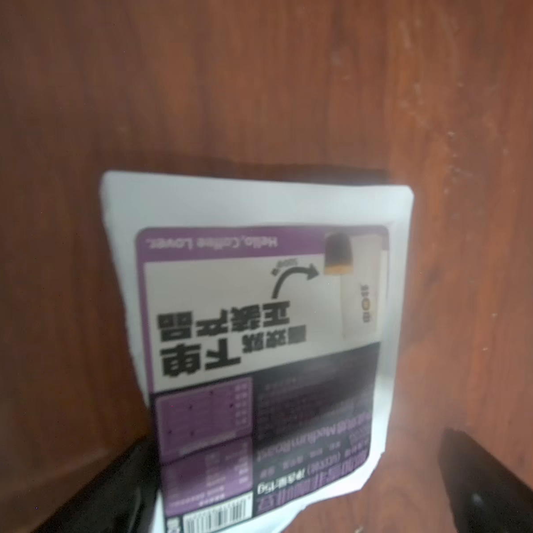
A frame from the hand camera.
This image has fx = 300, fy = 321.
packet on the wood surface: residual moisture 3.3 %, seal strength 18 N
How far away from the fingertips is the loose purple coffee pouch near 262,323? 1.5 inches
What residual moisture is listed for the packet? The packet's residual moisture is listed as 3.3 %.
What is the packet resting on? a brown wood-grain surface
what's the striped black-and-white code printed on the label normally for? It's a barcode, scanned to identify the product.
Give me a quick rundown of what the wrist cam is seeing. A small white packet with a purple, white and black printed label lies on a reddish-brown wood-grain surface. The label looks upside down from this view and carries Chinese text, a barcode and a picture of a tube-like container. Dark, blurry shapes, probably the gripper's fingers, show at the lower left and right edges.
